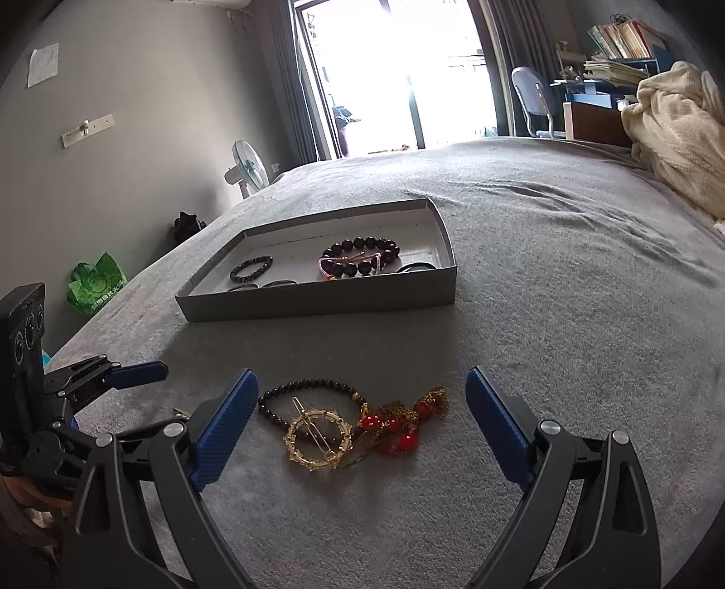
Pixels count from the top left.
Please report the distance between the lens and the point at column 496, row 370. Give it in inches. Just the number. 6.3
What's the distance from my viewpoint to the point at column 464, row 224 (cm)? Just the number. 34.3
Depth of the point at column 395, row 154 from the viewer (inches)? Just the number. 35.8
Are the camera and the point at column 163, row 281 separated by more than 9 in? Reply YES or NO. YES
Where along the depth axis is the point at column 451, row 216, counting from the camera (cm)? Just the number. 37.5
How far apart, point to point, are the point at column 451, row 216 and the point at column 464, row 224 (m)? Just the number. 0.038
